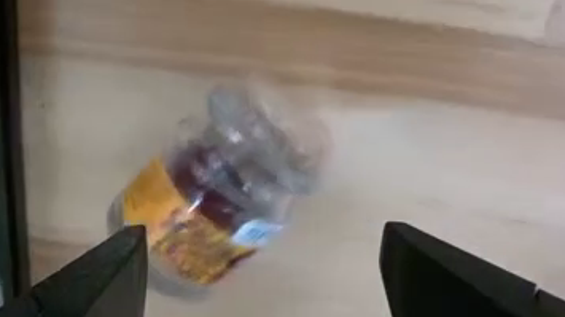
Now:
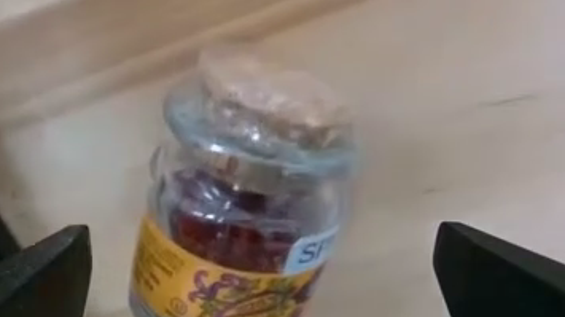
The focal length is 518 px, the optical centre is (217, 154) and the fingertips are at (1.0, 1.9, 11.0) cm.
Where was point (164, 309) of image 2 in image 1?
[137, 224]
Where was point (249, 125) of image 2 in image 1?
[262, 131]
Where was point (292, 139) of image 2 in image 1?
[284, 153]
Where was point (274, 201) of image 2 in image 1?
[251, 189]
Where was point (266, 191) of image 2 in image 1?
[249, 180]
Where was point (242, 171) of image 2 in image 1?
[242, 159]
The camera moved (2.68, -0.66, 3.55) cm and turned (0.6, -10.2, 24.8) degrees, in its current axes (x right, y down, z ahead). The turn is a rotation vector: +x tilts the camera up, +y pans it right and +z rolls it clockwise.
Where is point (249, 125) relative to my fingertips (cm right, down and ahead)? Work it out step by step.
Match in image 1: (262, 131)
Lens distortion: small
Corrected for the turn = (262, 131) rotated by (-0.6, 10.2, -24.8) degrees = (341, 98)
Disparity in x = 341 − 249 = 92 px
Pixels from centre = 341 − 217 = 124 px
Depth = (focal length × move right − pixels from centre × move ahead) / disparity = (518 × 2.68 − 124 × 3.55) / 92 = (1388.24 − 440.2) / 92 = 948.04 / 92 = 10.3 cm
Right of the camera = (x − centre x) × depth / focal length = (249 − 217) × 10.3 / 518 = 0.6 cm
Down from the camera = (y − centre y) × depth / focal length = (125 − 154) × 10.3 / 518 = -0.6 cm
Offset = (right, down, depth) − fingertips = (0.6, -0.6, 10.3) − (1.0, 1.9, 11.0) = (-0.4, -2.5, -0.7) cm
Between the fingers? no
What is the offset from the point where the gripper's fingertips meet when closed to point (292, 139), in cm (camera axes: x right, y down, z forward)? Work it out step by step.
Match in image 1: (284, 153)
Lens distortion: small
Corrected for the turn = (284, 153) rotated by (-0.6, 10.2, -24.8) degrees = (372, 109)
Disparity in x = 372 − 292 = 80 px
Pixels from centre = 372 − 217 = 155 px
Depth = (focal length × move right − pixels from centre × move ahead) / disparity = (518 × 2.68 − 155 × 3.55) / 80 = (1388.24 − 550.25) / 80 = 837.99 / 80 = 10.5 cm
Right of the camera = (x − centre x) × depth / focal length = (292 − 217) × 10.5 / 518 = 1.5 cm
Down from the camera = (y − centre y) × depth / focal length = (139 − 154) × 10.5 / 518 = -0.3 cm
Offset = (right, down, depth) − fingertips = (1.5, -0.3, 10.5) − (1.0, 1.9, 11.0) = (0.5, -2.2, -0.5) cm
Between the fingers? no
